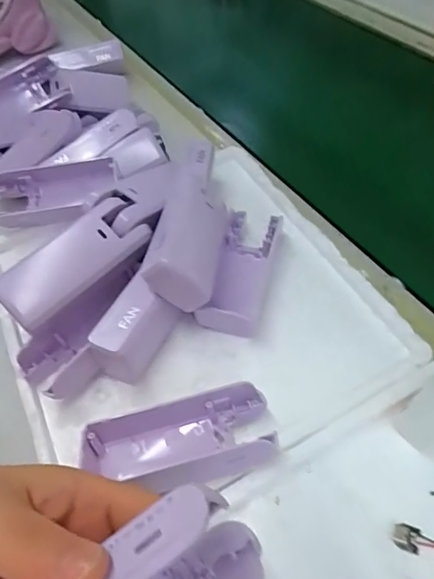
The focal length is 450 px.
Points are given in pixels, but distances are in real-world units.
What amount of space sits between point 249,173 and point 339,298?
16.4cm

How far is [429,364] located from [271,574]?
0.517ft

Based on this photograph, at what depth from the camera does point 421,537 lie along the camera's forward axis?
0.23 meters

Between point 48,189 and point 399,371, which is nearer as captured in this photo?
point 399,371

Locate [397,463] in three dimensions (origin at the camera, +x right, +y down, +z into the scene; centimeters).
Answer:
(10.5, 10.1, 25.6)

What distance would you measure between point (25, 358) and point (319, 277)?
0.719 ft

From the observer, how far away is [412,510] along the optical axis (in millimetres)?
242

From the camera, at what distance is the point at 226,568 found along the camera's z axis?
16.4 cm

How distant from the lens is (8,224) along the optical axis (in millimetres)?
389

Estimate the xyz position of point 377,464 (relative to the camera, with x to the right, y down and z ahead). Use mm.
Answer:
(94, 102, 257)

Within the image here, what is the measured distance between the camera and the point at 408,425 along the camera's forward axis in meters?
0.27

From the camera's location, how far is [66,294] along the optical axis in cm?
29.3

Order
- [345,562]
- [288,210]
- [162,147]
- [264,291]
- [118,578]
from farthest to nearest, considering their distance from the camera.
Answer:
[162,147] > [288,210] > [264,291] > [345,562] > [118,578]

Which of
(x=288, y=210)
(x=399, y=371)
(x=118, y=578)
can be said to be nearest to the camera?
(x=118, y=578)

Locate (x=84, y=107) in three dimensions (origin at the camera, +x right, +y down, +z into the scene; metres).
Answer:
(-0.144, -0.198, 0.492)

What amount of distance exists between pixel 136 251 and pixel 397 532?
0.762 feet

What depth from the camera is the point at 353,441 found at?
264 mm

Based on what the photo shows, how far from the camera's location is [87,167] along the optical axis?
0.39 metres

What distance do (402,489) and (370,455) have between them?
2.4 centimetres

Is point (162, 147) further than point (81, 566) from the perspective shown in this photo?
Yes

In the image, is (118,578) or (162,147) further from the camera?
(162,147)

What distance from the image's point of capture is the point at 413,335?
29.9cm

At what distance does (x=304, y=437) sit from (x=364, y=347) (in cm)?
7.7
